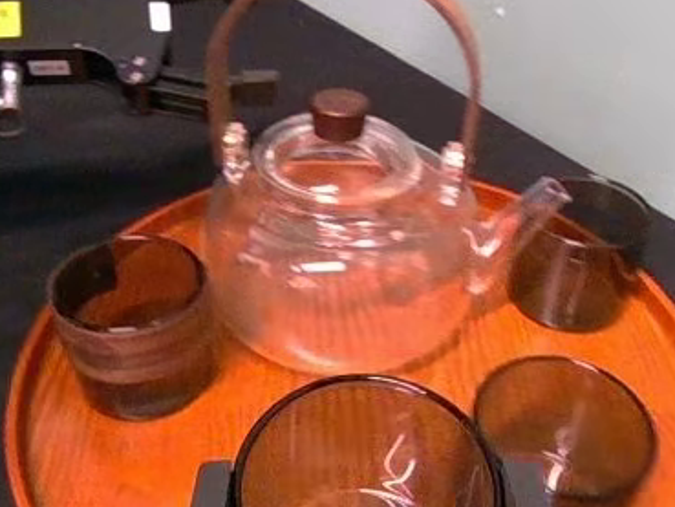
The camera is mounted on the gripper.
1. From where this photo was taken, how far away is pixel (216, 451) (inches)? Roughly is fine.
Depth: 13 in.
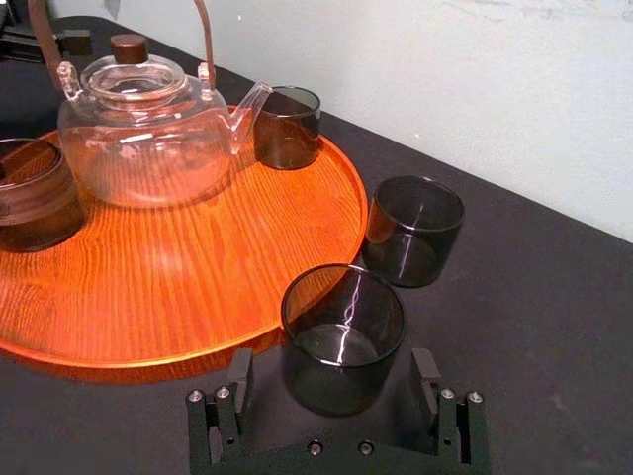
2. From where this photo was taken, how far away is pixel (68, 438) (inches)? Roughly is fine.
Depth: 8 in.
